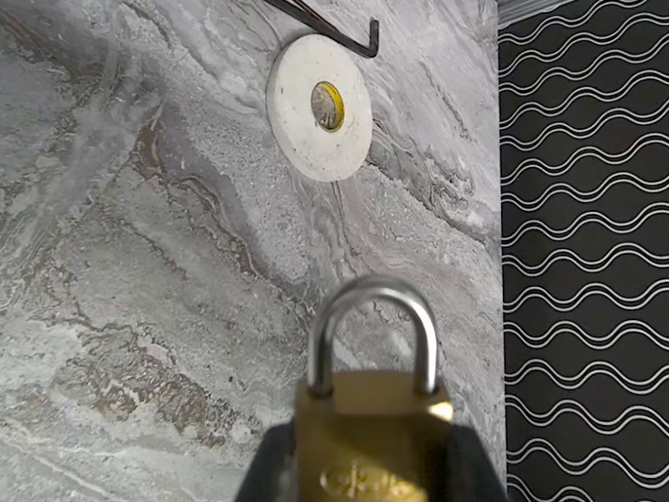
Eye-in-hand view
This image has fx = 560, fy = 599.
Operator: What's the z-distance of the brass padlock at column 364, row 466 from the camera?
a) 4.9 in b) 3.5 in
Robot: b) 3.5 in
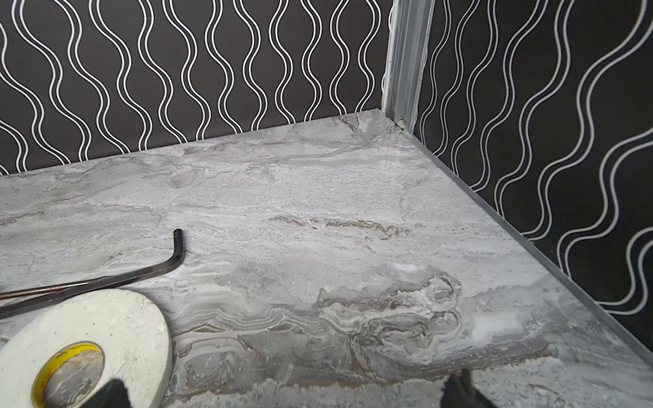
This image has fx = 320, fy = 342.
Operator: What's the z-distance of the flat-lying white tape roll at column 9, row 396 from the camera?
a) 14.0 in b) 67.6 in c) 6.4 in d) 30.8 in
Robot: c) 6.4 in
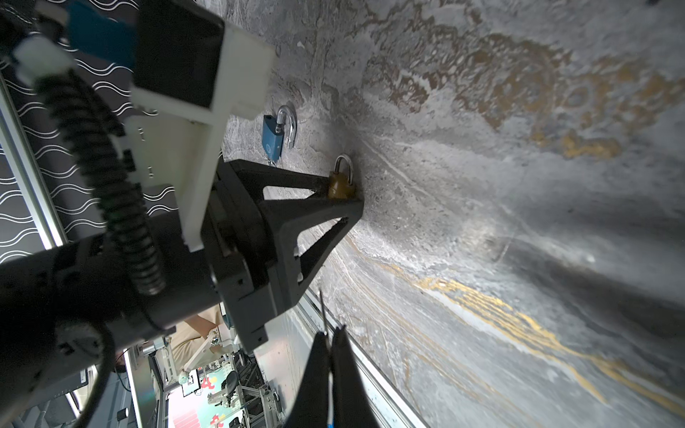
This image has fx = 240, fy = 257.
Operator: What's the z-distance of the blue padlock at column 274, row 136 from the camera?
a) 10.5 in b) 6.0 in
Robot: a) 10.5 in
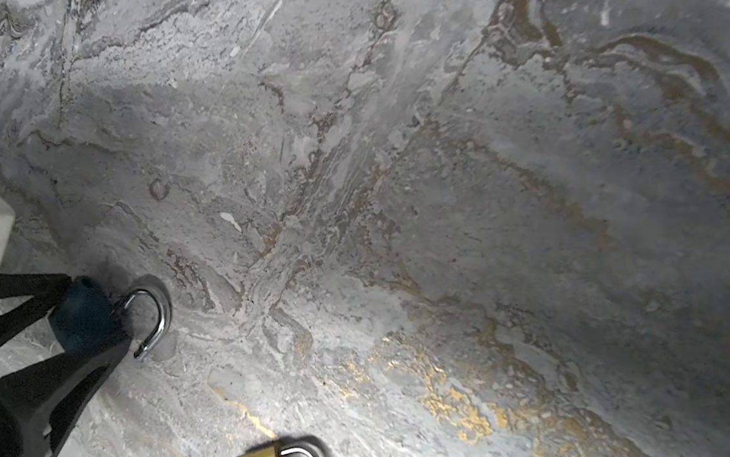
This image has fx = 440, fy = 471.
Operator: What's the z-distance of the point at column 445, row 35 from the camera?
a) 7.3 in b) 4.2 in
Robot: a) 7.3 in
